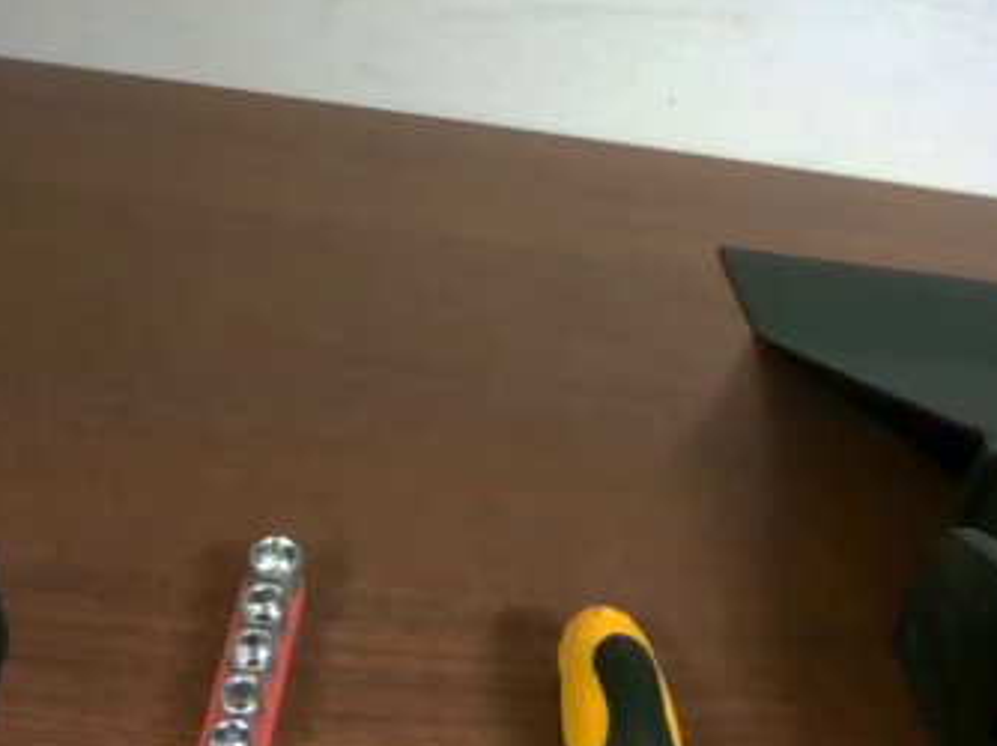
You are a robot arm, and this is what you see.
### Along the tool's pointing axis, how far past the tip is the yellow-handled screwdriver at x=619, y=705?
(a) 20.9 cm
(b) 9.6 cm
(b) 9.6 cm

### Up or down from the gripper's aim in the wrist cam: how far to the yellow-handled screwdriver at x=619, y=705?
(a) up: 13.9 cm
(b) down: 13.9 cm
(b) down: 13.9 cm

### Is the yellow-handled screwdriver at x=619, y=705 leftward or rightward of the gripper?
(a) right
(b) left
(a) right

